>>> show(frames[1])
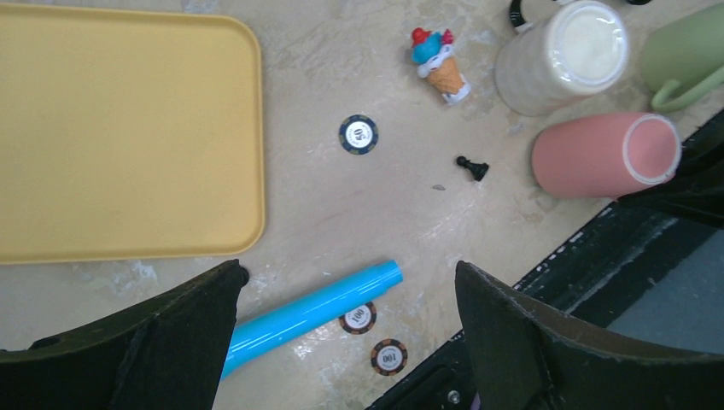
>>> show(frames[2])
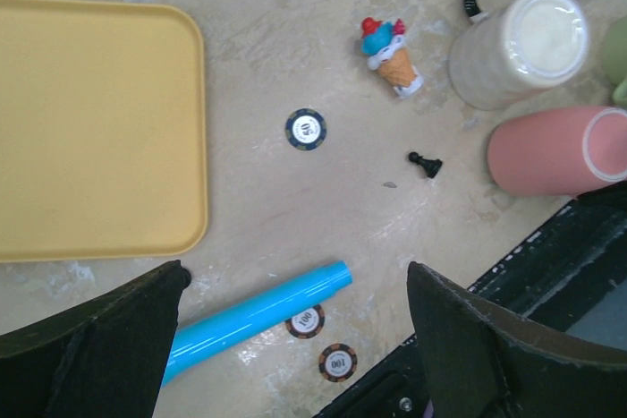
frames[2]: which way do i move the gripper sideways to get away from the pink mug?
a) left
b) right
a)
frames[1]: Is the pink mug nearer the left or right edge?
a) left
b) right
b)
